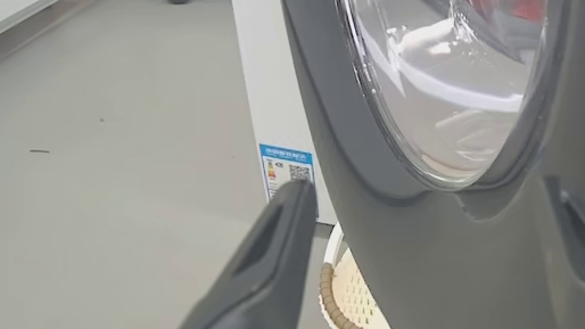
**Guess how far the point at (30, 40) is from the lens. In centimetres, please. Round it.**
96 centimetres

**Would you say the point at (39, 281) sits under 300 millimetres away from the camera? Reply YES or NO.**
NO

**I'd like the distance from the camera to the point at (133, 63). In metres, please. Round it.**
0.89 metres

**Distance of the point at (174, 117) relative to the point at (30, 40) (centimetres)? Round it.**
34 centimetres

